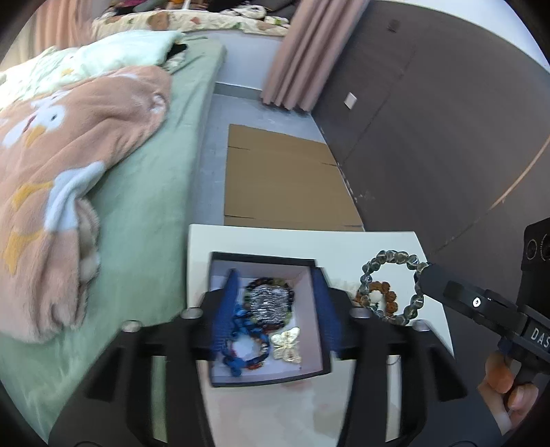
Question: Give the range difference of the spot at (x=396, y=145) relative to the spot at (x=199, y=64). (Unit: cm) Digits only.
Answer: 21.8

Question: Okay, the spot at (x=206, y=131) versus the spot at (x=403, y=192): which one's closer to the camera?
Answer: spot at (x=403, y=192)

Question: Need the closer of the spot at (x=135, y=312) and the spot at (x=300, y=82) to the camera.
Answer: spot at (x=135, y=312)

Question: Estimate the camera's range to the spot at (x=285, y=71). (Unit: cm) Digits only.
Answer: 118.5

